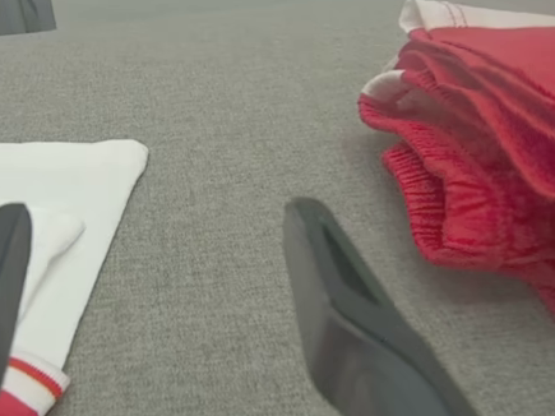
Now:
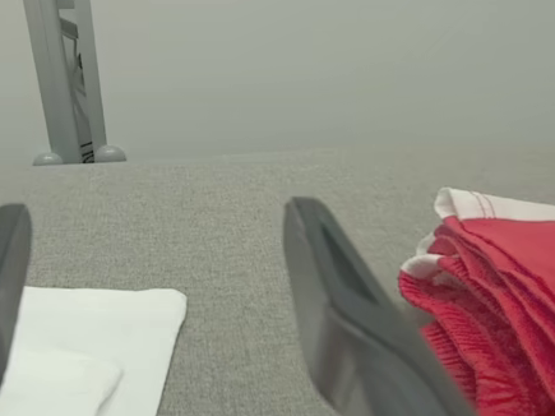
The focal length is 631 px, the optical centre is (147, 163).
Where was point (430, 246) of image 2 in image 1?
[394, 65]
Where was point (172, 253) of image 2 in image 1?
[112, 104]
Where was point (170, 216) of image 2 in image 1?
[111, 70]
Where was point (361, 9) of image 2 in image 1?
out of view
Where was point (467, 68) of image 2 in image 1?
out of view
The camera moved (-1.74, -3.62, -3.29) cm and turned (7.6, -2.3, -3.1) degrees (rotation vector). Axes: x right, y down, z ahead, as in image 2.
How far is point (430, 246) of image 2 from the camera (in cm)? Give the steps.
Same point in image 1: (394, 65)
Lens distortion: small
Without the rotation = (394, 65) rotated by (-7.6, 2.3, 3.1) degrees = (424, 163)
Parallax in y = 163 - 246 = -83 px
Pixels from centre = 163 - 163 = 0 px
Depth = (focal length × move down - pixels from centre × move ahead) / parallax = (631 × (-3.62) - 0 × (-3.29)) / (-83) = (-2284.22 - 0) / (-83) = -2284.22 / (-83) = 27.5 cm
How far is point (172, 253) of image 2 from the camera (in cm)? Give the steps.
Same point in image 1: (112, 104)
Lens distortion: small
Without the rotation = (112, 104) rotated by (-7.6, 2.3, 3.1) degrees = (138, 187)
Parallax in y = 187 - 253 = -66 px
Pixels from centre = 187 - 163 = 24 px
Depth = (focal length × move down - pixels from centre × move ahead) / parallax = (631 × (-3.62) - 24 × (-3.29)) / (-66) = (-2284.22 - (-78.96)) / (-66) = -2205.26 / (-66) = 33.4 cm
